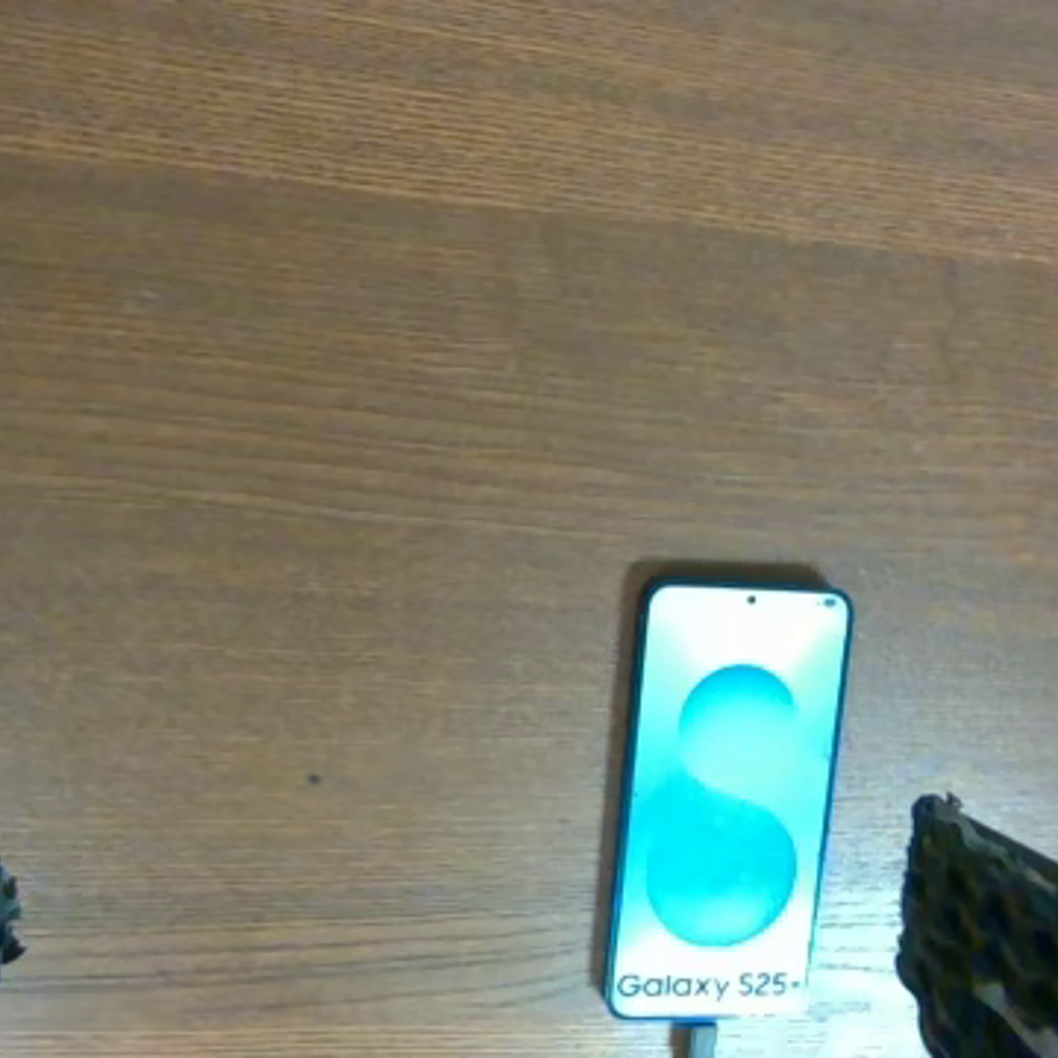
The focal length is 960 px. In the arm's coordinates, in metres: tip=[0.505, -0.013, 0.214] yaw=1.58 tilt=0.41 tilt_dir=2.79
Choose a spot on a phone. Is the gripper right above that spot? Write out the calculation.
Phone: pixel (742, 645)
Spot straight below the gripper: (357, 583)
Gap right in the image ≈ 0.130 m
Gap up in the image ≈ -0.021 m
Image right, in the arm's axes = (cos(yaw), sin(yaw)) = (cos(1.58), sin(1.58)) = (-0.009, 1.000)
Image up, in the arm's axes = (-sin(yaw), cos(yaw)) = (-1.000, -0.009)
Move = gap right · image right + gap up · image up = 0.130 · (-0.009, 1.000) + (-0.021) · (-1.000, -0.009) = (0.020, 0.130) m
Goal = tip + move = (0.505, -0.013) + (0.020, 0.130) = (0.525, 0.117) m
Length of the move = √(0.020² + 0.130²) = 0.132 m
Lined up (within 0.02 m)? 0.132 ≥ 0.02, so no
